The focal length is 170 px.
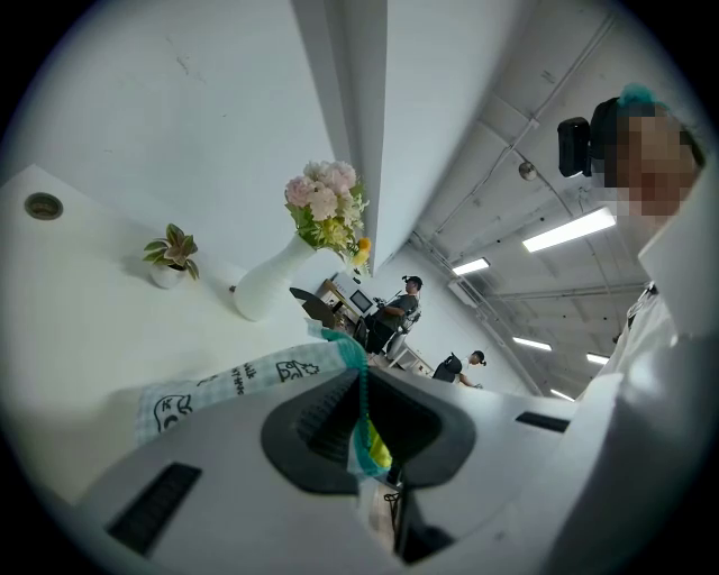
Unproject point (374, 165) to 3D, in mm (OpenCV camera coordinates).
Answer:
(72, -618, 755)

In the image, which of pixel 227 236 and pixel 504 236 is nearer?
pixel 227 236

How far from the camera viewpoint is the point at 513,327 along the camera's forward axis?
3800 mm

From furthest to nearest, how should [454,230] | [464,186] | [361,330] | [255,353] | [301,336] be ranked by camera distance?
[454,230] → [464,186] → [361,330] → [301,336] → [255,353]

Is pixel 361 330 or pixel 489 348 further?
pixel 489 348

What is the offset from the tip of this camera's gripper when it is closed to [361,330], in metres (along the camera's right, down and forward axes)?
(-0.003, 0.330, 1.322)

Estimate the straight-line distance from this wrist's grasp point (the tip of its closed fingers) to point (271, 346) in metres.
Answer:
0.28

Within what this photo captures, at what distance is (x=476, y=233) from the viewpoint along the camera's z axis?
2774 mm

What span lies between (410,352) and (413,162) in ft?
13.78

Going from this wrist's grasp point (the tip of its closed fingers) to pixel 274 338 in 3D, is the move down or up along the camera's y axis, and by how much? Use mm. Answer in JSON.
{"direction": "down", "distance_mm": 60}

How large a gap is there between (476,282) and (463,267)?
129.3 cm

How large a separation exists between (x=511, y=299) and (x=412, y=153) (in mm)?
4124

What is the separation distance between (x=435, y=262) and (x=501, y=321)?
253.5 cm

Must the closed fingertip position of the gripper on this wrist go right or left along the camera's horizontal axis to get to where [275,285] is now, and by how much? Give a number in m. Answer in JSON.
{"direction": "left", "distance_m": 0.177}

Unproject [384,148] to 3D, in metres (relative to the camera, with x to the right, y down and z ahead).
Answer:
(0.107, -0.611, 0.624)

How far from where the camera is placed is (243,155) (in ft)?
1.20

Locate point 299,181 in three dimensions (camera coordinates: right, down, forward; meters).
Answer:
(-0.081, -0.140, 0.196)

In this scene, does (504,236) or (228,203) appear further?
(504,236)

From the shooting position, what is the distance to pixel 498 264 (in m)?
2.94

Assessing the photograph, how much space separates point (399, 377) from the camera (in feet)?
0.29

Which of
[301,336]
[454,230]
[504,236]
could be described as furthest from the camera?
[454,230]

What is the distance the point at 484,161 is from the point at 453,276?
3.37 metres

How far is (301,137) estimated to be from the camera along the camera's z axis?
462mm

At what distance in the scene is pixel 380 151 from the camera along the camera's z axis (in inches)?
25.01

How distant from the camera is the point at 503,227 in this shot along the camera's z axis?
7.214 feet

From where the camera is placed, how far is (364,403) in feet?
0.31

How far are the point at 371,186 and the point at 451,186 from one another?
2070mm
